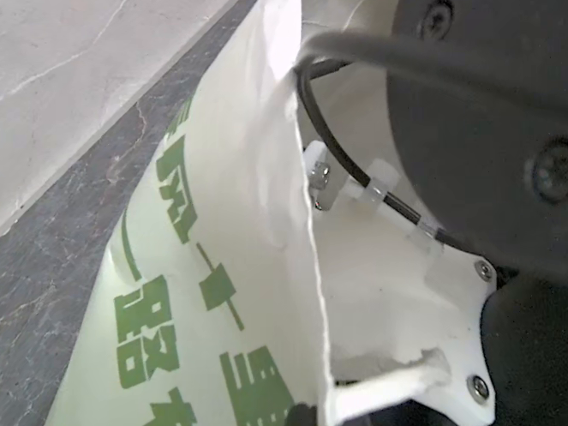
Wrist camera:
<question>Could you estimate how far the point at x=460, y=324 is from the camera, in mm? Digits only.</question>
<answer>153</answer>
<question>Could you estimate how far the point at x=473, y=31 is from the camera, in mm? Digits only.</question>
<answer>74</answer>
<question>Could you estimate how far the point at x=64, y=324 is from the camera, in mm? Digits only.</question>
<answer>458</answer>
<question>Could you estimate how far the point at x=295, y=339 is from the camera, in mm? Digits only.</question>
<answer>99</answer>
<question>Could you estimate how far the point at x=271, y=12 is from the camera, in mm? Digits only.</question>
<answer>123</answer>
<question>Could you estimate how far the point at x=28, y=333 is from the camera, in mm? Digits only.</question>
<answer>465</answer>
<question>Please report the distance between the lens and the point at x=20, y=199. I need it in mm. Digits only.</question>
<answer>563</answer>
